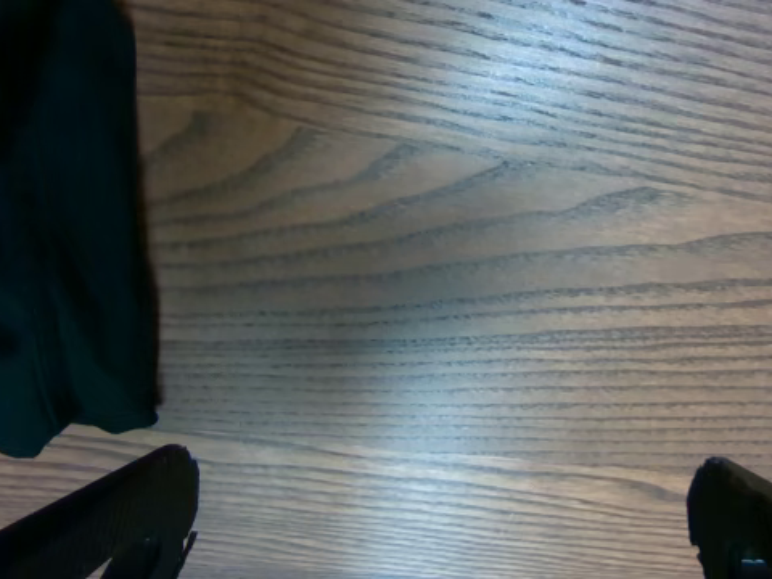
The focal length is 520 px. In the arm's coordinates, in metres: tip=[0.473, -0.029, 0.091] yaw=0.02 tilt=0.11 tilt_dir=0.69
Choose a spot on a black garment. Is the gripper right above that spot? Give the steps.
Black garment: pixel (44, 328)
Where the gripper would land: (421, 285)
Gap right in the image ≈ -0.112 m
Gap up in the image ≈ -0.002 m
Image right, in the arm's axes = (cos(yaw), sin(yaw)) = (cos(0.02), sin(0.02)) = (1.000, 0.020)
Image up, in the arm's axes = (-sin(yaw), cos(yaw)) = (-0.020, 1.000)
Move = gap right * image right + gap up * image up = -0.112 * (1.000, 0.020) + (-0.002) * (-0.020, 1.000) = (-0.112, -0.004) m
Goal = tip + move = (0.473, -0.029) + (-0.112, -0.004) = (0.361, -0.033) m
Length of the move = sqrt((-0.112)^2 + (-0.004)^2) = 0.112 m
Lined up (within 0.02 m)? 0.112 >= 0.02, so no
